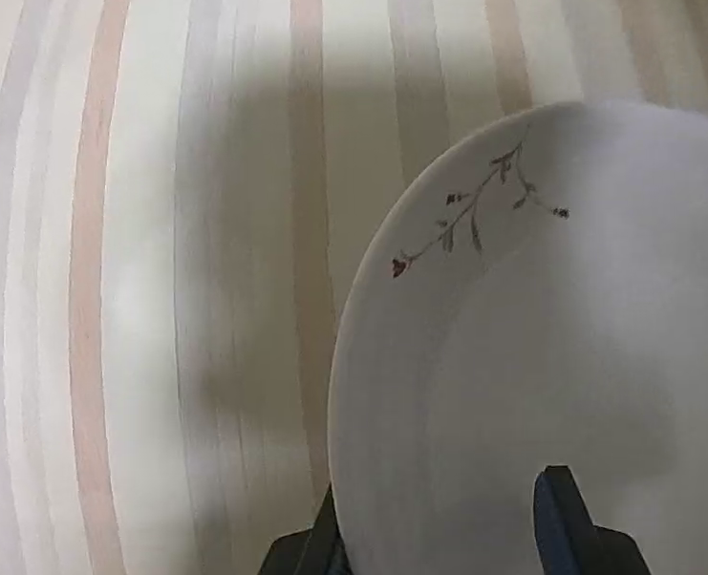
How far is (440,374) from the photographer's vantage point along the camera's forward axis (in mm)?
126

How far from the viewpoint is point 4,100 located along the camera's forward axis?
0.648ft

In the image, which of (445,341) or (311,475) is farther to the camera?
(311,475)

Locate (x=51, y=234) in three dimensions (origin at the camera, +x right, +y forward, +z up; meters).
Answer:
(-0.106, 0.183, 0.020)

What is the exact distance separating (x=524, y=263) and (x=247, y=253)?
8.9 cm

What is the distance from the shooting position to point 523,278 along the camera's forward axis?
133mm

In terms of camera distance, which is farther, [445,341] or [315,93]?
[315,93]

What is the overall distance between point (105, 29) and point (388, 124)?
4.88 inches

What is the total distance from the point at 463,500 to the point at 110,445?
0.365ft

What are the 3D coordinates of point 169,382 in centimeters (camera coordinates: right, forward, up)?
(-5.8, 17.2, -2.8)

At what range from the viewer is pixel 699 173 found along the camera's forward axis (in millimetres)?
135

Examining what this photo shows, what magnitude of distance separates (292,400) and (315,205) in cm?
6.2

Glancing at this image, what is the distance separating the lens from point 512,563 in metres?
0.12

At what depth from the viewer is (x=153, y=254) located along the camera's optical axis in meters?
0.18

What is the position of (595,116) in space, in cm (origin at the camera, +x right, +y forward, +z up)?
(5.8, 13.1, 4.3)

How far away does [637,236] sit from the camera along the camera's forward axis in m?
0.14

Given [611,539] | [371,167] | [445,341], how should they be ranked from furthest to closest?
[371,167] > [445,341] > [611,539]

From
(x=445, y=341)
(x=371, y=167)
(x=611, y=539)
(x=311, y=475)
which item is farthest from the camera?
(x=371, y=167)

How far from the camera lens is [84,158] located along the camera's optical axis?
0.19 meters

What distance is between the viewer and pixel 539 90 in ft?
0.66

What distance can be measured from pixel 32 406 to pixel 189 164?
0.10 metres

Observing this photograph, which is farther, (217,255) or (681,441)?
(217,255)

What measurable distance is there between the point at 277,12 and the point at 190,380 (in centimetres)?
13.8
